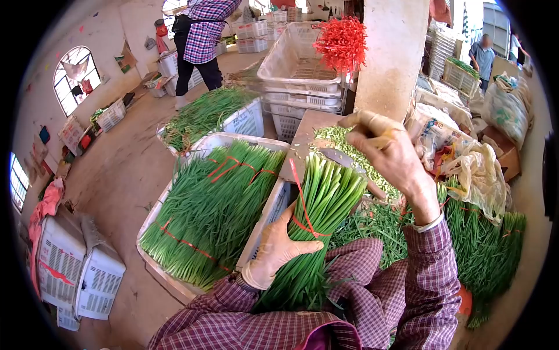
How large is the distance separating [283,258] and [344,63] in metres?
0.680

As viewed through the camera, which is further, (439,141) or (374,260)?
(439,141)

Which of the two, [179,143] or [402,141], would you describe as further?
[179,143]

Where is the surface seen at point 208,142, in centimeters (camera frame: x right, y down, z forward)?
(-38.0, -16.5, 83.0)

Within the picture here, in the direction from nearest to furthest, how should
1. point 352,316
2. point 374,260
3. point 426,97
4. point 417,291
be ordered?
point 417,291 < point 352,316 < point 374,260 < point 426,97

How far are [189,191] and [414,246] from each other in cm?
67.7

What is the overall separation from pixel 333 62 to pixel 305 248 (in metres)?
0.633

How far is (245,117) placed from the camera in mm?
1054

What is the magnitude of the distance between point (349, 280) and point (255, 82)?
4.435 ft

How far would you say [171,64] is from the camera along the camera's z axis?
5.959ft

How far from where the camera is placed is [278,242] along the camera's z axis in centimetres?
29.4

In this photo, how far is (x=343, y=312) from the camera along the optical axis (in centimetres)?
35.3

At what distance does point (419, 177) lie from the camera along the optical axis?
16.8 cm

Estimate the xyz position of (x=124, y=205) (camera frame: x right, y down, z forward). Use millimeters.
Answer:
(-1186, 220, 912)

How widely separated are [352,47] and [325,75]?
792mm

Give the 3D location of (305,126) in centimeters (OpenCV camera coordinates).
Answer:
(9.2, -21.2, 74.8)

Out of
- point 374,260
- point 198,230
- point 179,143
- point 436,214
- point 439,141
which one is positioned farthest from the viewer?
point 439,141

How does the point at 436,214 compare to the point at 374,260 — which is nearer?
the point at 436,214

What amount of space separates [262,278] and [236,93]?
1.081m

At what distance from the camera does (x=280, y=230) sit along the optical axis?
307mm

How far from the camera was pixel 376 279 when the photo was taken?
467 mm

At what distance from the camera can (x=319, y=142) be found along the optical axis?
0.682 m

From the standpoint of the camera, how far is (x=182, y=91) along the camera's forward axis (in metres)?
1.380
